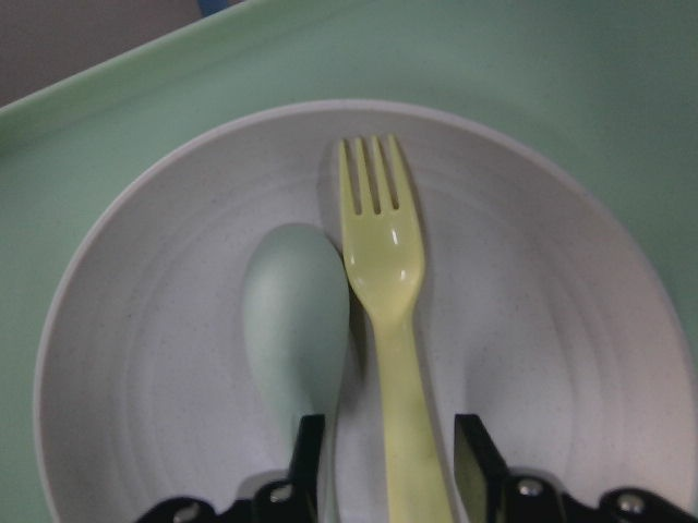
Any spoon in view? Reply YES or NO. YES
